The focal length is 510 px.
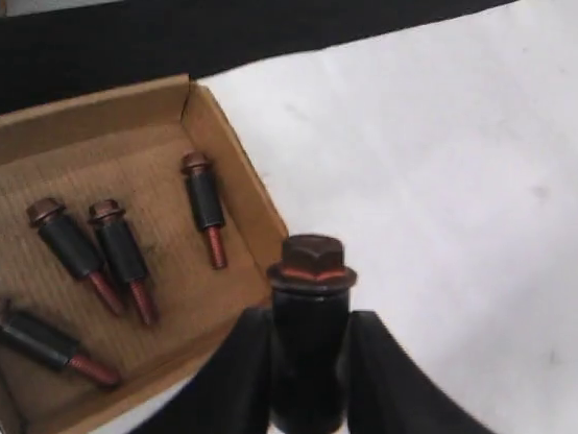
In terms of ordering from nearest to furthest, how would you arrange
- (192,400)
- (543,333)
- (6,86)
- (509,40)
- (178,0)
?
(192,400)
(6,86)
(178,0)
(543,333)
(509,40)

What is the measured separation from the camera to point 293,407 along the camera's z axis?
109 millimetres

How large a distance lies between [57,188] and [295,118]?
15.3cm

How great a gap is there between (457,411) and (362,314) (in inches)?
1.49

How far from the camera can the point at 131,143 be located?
29.1cm

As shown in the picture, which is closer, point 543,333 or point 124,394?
point 124,394

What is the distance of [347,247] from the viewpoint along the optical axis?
0.334 metres

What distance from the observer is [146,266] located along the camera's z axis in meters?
0.266

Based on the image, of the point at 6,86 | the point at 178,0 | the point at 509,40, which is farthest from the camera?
the point at 509,40

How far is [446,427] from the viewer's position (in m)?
0.072

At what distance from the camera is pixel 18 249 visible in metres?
0.253

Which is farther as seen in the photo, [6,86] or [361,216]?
[361,216]

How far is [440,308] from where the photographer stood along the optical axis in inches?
13.86

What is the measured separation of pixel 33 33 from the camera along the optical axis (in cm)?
28.9

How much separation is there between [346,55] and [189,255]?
19.1cm

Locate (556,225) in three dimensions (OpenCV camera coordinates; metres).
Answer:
(0.220, 0.007, 0.422)

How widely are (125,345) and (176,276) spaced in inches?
1.68

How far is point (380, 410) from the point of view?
0.261 feet

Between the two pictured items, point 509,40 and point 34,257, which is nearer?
point 34,257

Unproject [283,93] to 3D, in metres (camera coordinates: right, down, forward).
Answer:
(-0.004, -0.083, 0.343)

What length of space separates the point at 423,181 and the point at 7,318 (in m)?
0.275

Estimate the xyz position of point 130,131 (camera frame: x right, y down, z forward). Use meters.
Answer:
(-0.089, -0.048, 0.291)

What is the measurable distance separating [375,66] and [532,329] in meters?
0.227
